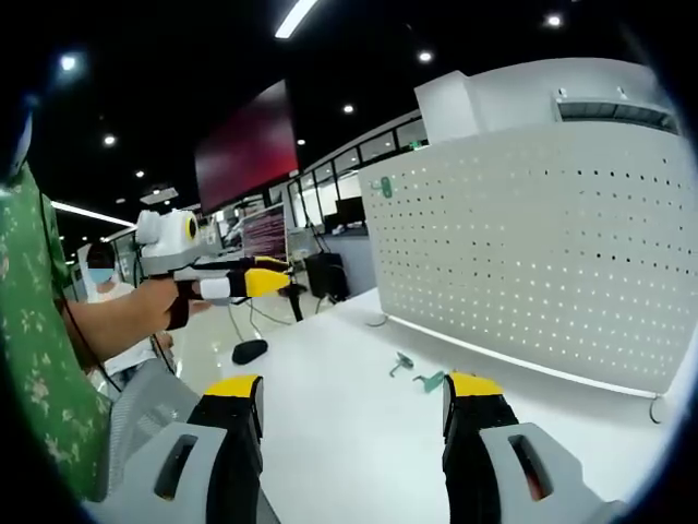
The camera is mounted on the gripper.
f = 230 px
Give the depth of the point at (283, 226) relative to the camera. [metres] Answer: It's about 0.789 m away.
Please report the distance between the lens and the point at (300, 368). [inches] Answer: Close to 17.2 in.
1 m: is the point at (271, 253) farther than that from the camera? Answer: No.
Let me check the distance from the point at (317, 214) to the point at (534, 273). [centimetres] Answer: About 567.5 cm apart.
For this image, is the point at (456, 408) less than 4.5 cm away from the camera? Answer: No.
